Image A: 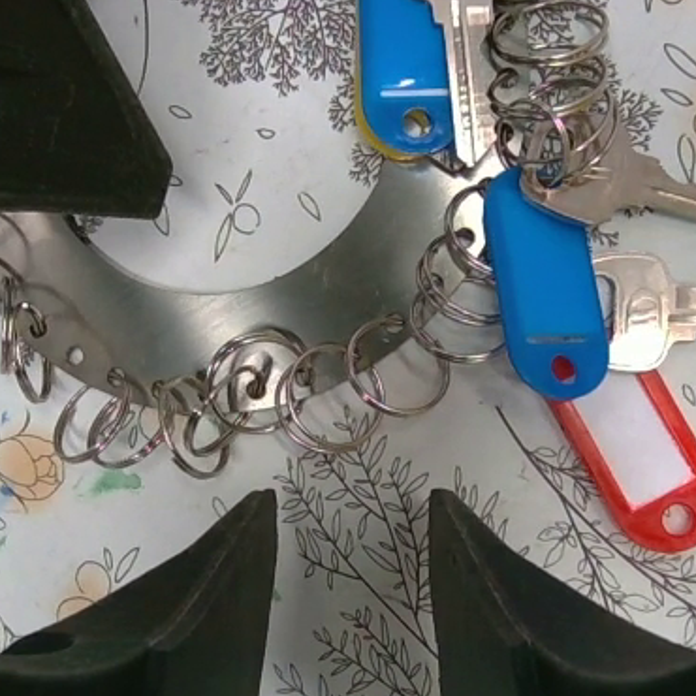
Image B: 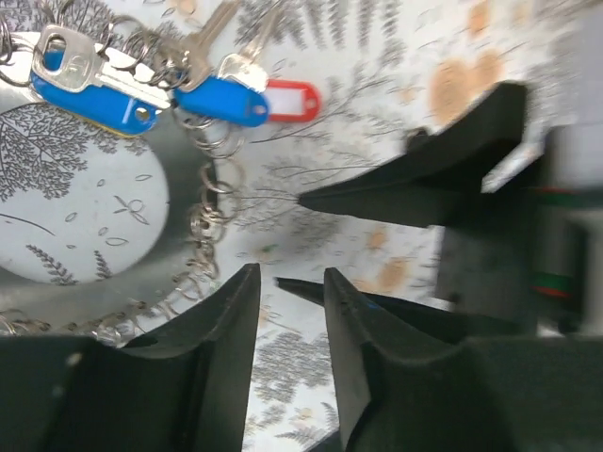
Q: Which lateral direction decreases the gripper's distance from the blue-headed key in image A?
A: right
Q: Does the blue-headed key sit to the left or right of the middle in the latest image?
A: left
